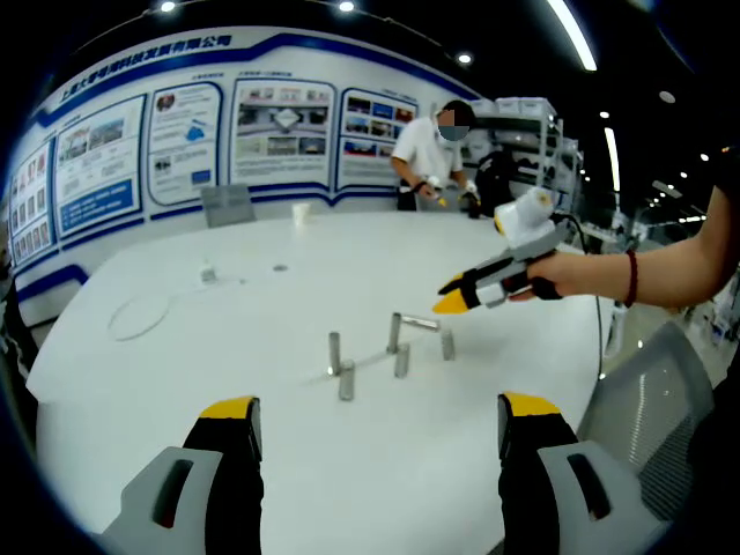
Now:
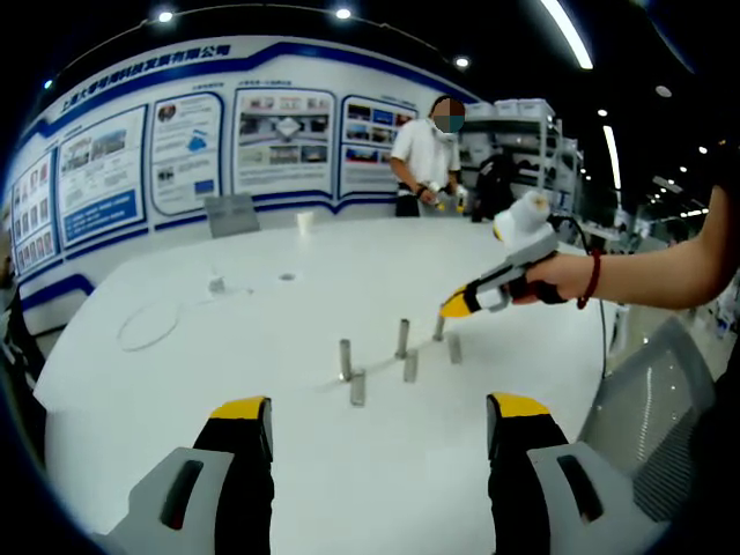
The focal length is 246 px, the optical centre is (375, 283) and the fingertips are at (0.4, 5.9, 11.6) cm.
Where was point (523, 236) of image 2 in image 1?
[526, 231]
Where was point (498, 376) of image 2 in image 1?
[493, 374]
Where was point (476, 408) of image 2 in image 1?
[472, 406]
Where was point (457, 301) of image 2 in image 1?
[453, 296]
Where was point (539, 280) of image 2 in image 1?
[539, 276]
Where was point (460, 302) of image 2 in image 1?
[457, 297]
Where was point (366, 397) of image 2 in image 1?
[356, 392]
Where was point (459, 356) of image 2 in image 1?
[452, 353]
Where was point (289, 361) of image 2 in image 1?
[278, 354]
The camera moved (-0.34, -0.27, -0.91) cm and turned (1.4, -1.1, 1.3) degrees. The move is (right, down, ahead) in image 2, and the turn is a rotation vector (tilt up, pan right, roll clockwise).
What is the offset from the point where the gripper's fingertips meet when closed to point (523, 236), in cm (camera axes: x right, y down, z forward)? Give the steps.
In image 1: (526, 231)
Lens distortion: too large to triangulate
Depth ≈ 23.7 cm
Right of the camera ≈ 16.6 cm
Down from the camera ≈ -5.2 cm
Offset = (right, down, depth) - fingertips = (16.6, -5.2, 23.7) - (0.4, 5.9, 11.6) = (16.2, -11.1, 12.1) cm
Between the fingers? no
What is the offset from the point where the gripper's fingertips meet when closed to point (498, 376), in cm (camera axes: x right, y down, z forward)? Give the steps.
In image 1: (493, 374)
Lens distortion: too large to triangulate
Depth ≈ 28.5 cm
Right of the camera ≈ 16.7 cm
Down from the camera ≈ 12.6 cm
Offset = (right, down, depth) - fingertips = (16.7, 12.6, 28.5) - (0.4, 5.9, 11.6) = (16.3, 6.7, 16.9) cm
Between the fingers? no
